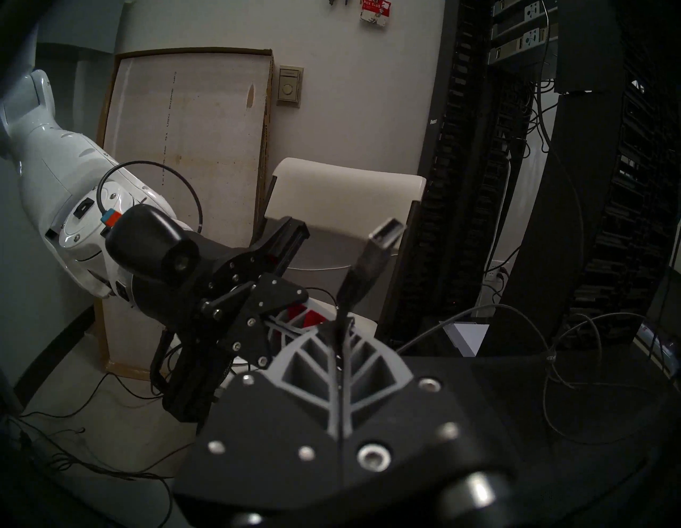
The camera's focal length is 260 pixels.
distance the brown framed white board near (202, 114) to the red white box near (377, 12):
72.1 cm
